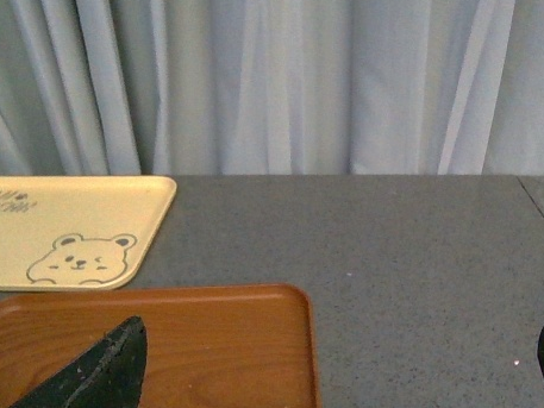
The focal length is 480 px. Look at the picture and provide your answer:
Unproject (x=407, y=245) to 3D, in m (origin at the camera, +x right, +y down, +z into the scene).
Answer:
(0.153, 0.047, 0.526)

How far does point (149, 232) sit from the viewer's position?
56.5cm

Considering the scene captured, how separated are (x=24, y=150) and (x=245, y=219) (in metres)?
0.366

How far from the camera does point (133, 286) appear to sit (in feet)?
1.620

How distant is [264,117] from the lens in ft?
2.102

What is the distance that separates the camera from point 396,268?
49.1 cm

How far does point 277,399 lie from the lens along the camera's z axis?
0.362 metres

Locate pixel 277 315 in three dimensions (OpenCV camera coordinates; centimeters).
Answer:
(0.6, 10.5, 43.9)

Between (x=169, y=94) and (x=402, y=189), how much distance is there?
1.106 feet

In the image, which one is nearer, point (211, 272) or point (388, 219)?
point (211, 272)

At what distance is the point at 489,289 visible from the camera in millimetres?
457

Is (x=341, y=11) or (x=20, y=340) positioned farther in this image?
(x=341, y=11)

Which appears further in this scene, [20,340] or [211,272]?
[211,272]

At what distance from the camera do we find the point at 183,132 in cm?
68.2

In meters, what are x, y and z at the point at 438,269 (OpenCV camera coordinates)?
(0.176, 0.069, 0.488)

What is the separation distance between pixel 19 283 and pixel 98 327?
12.4cm

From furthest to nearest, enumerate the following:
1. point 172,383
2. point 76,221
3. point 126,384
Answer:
point 76,221 → point 172,383 → point 126,384

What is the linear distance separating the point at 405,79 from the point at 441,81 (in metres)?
0.050

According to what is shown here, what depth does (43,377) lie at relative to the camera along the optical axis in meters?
0.397

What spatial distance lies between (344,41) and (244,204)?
241mm

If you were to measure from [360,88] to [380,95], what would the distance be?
0.028m

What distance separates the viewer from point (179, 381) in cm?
38.3

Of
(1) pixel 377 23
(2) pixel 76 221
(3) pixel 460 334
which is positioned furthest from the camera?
(2) pixel 76 221
